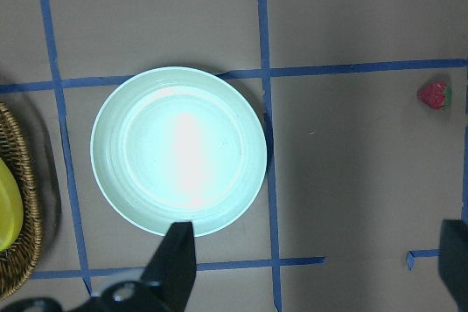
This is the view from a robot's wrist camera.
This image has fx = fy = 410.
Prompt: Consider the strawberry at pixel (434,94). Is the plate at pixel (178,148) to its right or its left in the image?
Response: left

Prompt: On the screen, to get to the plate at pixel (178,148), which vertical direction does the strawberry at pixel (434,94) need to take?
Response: down

